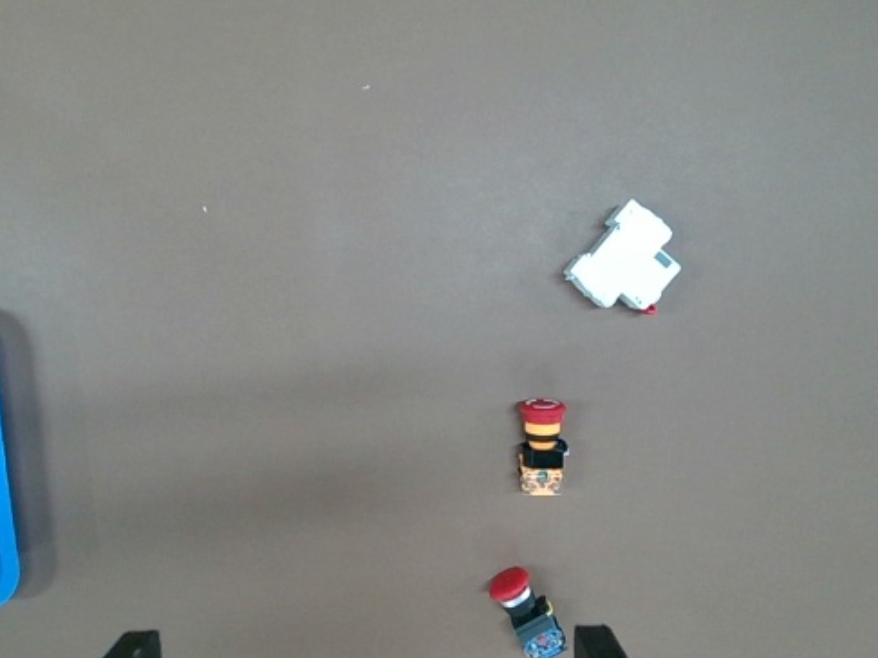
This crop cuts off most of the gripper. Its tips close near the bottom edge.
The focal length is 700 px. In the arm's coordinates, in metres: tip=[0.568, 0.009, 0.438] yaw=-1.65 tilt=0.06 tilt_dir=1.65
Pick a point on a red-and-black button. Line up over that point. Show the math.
Red-and-black button: pixel (544, 443)
Spot straight below the gripper: (425, 391)
Error right in the image ~ 0.099 m
Error up in the image ~ -0.041 m
Image right, in the arm's axes = (cos(yaw), sin(yaw)) = (cos(-1.65), sin(-1.65)) = (-0.079, -0.997)
Image up, in the arm's axes = (-sin(yaw), cos(yaw)) = (0.997, -0.079)
Move = error right * image right + error up * image up = 0.099 * (-0.079, -0.997) + (-0.041) * (0.997, -0.079) = (-0.049, -0.095) m
Target = tip + move = (0.568, 0.009) + (-0.049, -0.095) = (0.519, -0.086) m
Length of the move = sqrt((-0.049)**2 + (-0.095)**2) = 0.107 m
Lined up to begin with (within 0.02 m)? 0.107 >= 0.02, so no
